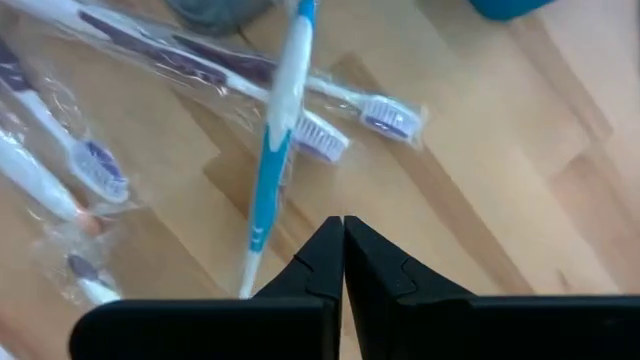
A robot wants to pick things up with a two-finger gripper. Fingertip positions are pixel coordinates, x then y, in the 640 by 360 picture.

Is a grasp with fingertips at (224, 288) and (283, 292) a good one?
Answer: No

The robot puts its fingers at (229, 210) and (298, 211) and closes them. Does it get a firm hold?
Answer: Yes

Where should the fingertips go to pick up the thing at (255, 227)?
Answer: [[228, 210], [298, 219]]

